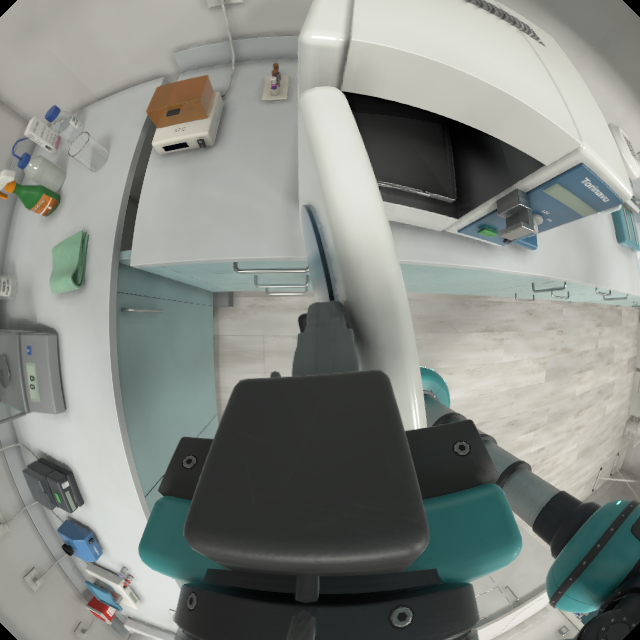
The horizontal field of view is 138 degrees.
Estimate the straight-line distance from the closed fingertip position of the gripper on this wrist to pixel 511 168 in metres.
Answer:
0.329

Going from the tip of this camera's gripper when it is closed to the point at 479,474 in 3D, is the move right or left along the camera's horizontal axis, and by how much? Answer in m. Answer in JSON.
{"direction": "right", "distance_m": 0.031}

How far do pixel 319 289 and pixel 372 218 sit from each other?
0.127 meters

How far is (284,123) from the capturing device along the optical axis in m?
0.464

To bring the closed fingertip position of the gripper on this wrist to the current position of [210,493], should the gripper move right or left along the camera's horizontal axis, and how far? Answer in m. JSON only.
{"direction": "left", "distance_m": 0.019}

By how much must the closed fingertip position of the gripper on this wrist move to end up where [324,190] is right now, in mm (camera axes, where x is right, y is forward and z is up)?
(-1, -25, 72)

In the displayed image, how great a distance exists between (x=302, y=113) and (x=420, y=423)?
21.5 cm

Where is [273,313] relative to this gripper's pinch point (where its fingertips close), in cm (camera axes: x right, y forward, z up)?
(-24.4, 118.8, 2.9)

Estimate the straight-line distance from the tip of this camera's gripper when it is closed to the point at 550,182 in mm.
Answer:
325

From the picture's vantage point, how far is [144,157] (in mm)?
837

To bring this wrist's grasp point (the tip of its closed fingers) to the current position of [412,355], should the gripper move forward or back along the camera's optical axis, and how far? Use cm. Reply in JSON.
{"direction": "back", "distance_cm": 2.8}

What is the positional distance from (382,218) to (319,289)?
0.416 feet

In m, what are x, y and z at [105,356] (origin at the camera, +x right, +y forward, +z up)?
(-0.464, 0.440, -0.079)

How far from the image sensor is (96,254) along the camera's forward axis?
0.437 m

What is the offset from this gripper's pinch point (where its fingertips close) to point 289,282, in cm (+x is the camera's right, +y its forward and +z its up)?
(-11.6, 80.0, 13.4)

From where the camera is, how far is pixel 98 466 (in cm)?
43.4

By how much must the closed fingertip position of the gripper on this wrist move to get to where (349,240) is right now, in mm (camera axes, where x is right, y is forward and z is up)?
(12, -31, 39)

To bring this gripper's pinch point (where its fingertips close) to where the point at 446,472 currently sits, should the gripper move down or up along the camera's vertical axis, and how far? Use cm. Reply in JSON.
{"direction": "down", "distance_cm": 3.7}

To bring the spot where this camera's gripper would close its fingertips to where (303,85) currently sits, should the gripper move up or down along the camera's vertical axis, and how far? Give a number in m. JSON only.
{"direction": "up", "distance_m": 0.199}

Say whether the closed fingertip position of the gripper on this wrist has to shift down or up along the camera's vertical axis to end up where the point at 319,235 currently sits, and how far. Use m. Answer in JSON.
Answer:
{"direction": "up", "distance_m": 0.060}
